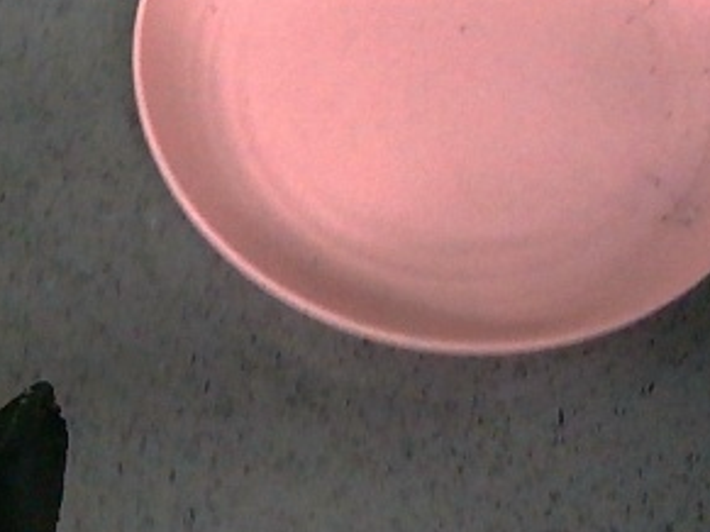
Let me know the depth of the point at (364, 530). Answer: In this image, the depth of the point at (364, 530) is roughly 29.4 centimetres.
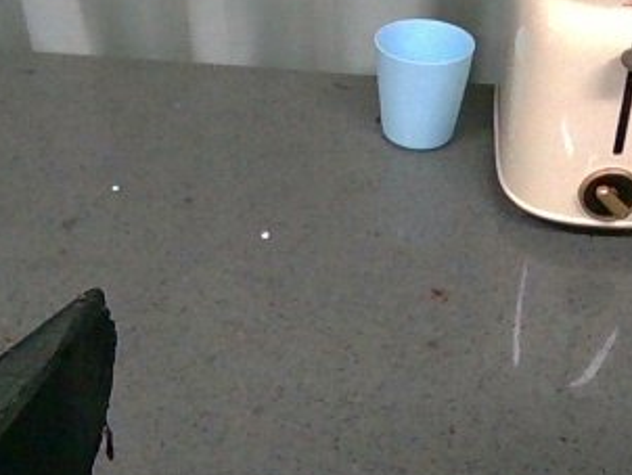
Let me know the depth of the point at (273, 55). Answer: In this image, the depth of the point at (273, 55) is roughly 78.2 centimetres.
